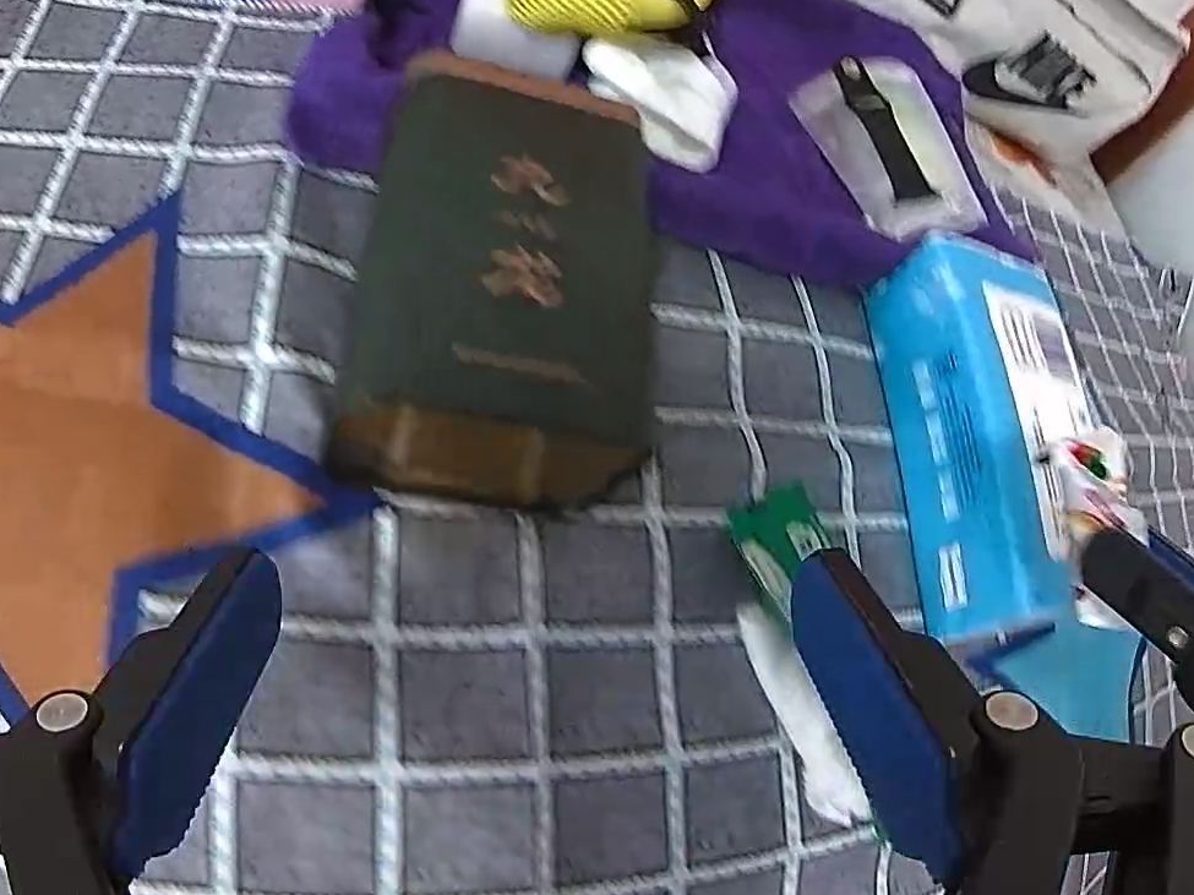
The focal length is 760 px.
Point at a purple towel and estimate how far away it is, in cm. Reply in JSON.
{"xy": [796, 205], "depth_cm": 28.1}
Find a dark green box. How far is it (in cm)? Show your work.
Location: (502, 290)
Endpoints: (361, 261), (653, 316)
Apparent size = √((653 - 361)² + (316 - 261)²) = 297 px
Actual size ≈ 7.6 cm
Depth = focal length × actual size / apparent size = 760 × 7.6 / 297 = 19.4 cm
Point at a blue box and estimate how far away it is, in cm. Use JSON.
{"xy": [980, 437], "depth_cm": 24.1}
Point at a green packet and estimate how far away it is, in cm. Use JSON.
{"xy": [778, 535], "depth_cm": 24.3}
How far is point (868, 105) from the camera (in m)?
0.35
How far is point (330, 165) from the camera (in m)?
0.25
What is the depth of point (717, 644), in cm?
22.4
